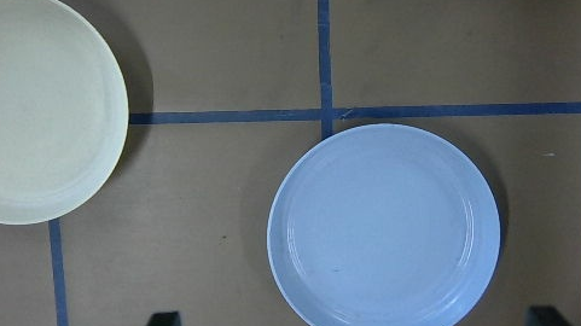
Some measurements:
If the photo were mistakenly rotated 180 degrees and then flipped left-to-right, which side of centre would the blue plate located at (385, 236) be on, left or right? right
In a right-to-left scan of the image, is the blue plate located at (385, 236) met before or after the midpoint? before
